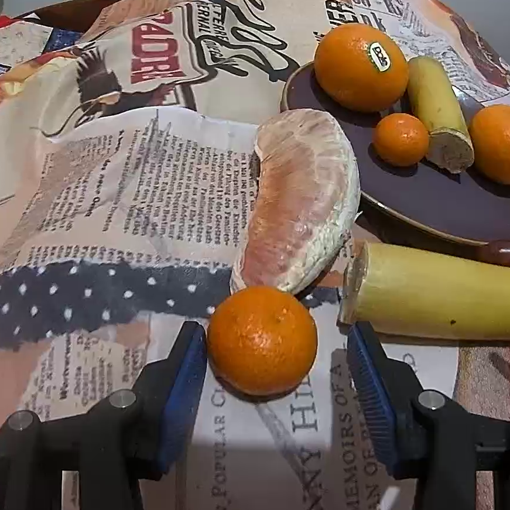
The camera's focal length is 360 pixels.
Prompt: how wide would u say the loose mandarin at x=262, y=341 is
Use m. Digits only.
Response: 0.036

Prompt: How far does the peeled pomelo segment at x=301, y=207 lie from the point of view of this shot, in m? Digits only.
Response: 0.144

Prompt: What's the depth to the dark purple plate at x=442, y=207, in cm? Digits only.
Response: 19.2

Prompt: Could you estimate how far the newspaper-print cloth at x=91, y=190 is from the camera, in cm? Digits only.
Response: 15.3

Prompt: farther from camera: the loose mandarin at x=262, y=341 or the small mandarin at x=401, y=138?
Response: small mandarin

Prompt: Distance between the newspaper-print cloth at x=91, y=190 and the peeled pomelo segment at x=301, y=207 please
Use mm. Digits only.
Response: 99

